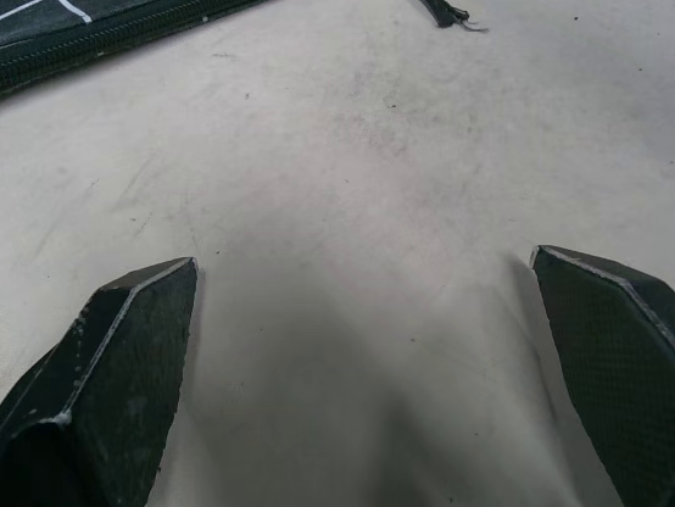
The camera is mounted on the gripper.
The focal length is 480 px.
Prompt: What's the range from the camera to point 369,232? Measure in inches.
Response: Roughly 4.6 inches.

Prompt: Any idea how far point 310,334 is from point 369,232? Measure in inches.
Response: ~1.2 inches

Prompt: How far away from the viewer does point 310,334 sit? Measure in inches.
Response: Maybe 4.0 inches.

Prompt: Does point 95,425 lie farther from the camera than point 277,289? Reply YES or NO.
Response: NO

Prompt: Please compute the straight-line distance between point 95,425 and point 371,258. Measure in inches.
Response: Around 2.7 inches.

Prompt: For this image, is point 130,338 less than 1 inch away from the camera? Reply YES or NO.
Response: NO

